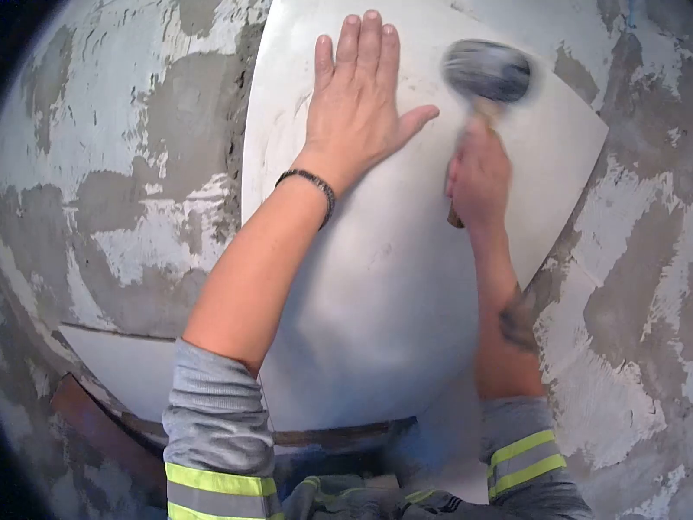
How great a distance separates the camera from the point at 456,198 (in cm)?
28.1

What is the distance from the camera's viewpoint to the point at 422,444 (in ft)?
3.002

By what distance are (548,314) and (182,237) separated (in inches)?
28.09

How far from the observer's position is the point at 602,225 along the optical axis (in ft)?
1.095

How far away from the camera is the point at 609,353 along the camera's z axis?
0.281m

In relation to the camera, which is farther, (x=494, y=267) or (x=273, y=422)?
(x=273, y=422)

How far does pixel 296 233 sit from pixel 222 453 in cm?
19.0

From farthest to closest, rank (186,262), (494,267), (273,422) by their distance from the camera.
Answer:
(273,422), (186,262), (494,267)

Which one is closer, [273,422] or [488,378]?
[488,378]

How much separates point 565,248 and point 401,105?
18.30 inches

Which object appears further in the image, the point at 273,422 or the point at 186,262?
the point at 273,422

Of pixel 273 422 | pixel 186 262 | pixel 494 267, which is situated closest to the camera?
pixel 494 267

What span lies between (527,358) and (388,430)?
96.7cm

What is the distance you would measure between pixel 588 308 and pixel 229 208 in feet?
2.120

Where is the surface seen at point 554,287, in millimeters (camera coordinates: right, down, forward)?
(454, 58, 454)

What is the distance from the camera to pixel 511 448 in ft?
0.633

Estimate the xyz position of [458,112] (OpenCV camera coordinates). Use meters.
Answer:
(0.132, -0.186, 0.272)

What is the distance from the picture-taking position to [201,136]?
25.7 cm

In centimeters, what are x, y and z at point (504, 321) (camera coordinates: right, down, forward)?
(18.2, 7.2, 26.5)

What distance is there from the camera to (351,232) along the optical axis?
0.365 m

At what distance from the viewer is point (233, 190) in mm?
308

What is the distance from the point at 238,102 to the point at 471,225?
0.988ft

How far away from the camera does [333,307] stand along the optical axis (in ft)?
1.485
